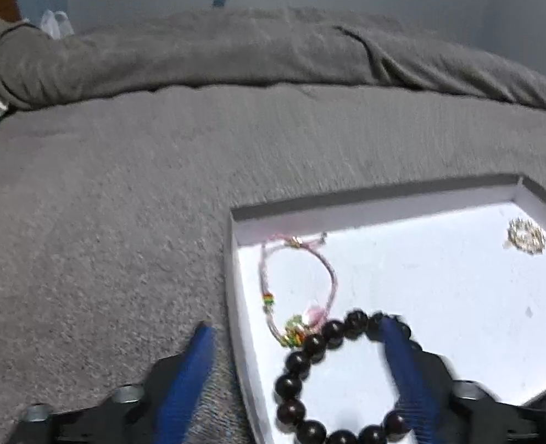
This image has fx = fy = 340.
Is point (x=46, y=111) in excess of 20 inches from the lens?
yes
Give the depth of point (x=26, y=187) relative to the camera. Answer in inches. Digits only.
14.2
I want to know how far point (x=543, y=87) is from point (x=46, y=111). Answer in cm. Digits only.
125.4
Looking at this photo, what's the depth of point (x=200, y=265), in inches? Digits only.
9.5
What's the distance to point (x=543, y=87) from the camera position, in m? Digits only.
0.631
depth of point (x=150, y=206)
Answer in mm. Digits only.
309
